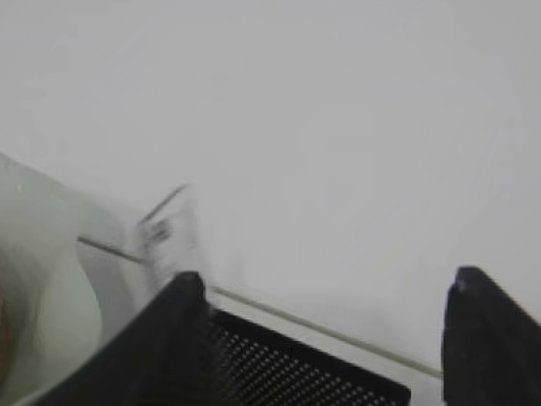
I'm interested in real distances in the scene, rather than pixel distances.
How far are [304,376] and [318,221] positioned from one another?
177mm

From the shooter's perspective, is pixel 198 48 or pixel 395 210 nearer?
pixel 395 210

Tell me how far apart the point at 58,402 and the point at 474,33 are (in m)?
0.474

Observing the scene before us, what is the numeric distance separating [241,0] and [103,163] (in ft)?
0.700

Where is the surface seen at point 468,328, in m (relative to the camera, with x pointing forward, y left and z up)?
(0.102, -0.030, -0.019)

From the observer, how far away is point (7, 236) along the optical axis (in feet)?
1.098

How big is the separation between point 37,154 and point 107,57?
11.0cm

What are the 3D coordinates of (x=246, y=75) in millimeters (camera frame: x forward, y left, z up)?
(472, 17, 91)

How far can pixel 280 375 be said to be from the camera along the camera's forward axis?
198mm

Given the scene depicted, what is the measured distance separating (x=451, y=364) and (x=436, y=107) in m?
0.338

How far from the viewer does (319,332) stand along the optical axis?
316 millimetres

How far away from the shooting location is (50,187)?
324mm

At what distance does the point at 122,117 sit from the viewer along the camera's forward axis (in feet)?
1.470

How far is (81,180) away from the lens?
0.406m

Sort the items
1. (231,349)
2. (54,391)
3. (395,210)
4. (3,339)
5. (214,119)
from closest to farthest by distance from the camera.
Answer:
(54,391) < (231,349) < (3,339) < (395,210) < (214,119)

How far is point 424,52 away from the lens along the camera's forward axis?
0.479 m

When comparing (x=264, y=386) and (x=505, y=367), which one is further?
(x=264, y=386)

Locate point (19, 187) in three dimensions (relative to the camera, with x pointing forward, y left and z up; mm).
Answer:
(332, 119, 8)

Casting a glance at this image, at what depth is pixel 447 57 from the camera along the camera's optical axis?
471 millimetres

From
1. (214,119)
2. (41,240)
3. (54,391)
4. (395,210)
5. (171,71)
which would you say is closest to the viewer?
(54,391)

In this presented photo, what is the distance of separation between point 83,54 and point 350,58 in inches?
7.90

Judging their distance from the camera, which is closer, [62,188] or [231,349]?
[231,349]

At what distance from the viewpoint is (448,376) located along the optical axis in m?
0.117
